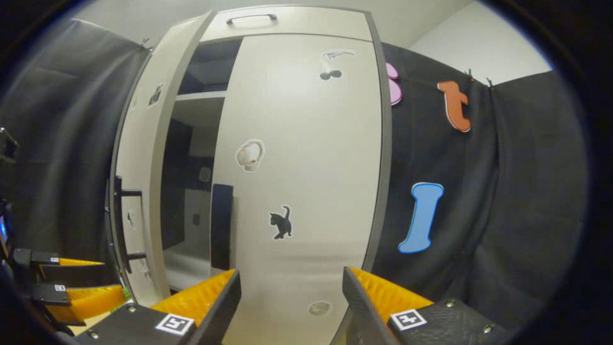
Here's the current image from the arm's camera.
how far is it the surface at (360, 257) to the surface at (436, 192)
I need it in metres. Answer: 0.509 m
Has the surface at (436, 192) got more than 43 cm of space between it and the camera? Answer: yes
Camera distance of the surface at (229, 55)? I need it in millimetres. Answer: 390 mm
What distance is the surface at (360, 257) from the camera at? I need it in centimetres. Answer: 27.1 cm
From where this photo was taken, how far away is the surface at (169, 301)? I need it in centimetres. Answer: 7.3 cm
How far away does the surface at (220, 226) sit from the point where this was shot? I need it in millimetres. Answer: 261 mm
